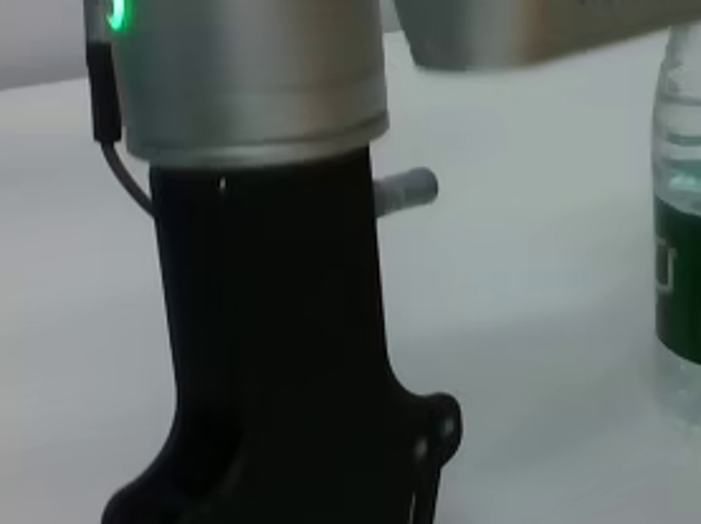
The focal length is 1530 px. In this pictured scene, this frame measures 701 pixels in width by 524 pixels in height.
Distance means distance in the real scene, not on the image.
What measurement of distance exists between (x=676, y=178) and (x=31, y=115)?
1.421ft

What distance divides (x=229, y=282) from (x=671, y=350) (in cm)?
21.4

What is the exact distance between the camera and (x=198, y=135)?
319 mm

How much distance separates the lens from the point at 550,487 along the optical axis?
491mm

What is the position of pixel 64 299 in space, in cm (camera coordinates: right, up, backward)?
(-11.3, -1.5, -63.3)

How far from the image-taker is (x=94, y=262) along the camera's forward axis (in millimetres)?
659

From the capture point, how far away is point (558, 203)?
66.6 centimetres

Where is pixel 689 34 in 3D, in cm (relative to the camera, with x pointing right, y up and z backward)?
(10.2, 6.9, -45.5)

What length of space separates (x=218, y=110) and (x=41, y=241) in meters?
0.380

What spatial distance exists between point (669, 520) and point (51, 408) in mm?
226

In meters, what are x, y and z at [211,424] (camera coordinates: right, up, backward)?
(-0.030, -0.035, -0.339)

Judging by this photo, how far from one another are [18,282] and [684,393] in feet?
0.947

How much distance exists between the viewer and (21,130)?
2.596 feet

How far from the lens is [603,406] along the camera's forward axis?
1.727ft

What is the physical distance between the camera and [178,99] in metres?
0.318

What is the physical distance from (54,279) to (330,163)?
346 millimetres

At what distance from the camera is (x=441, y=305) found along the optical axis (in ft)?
1.965

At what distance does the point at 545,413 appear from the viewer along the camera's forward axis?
0.527 m
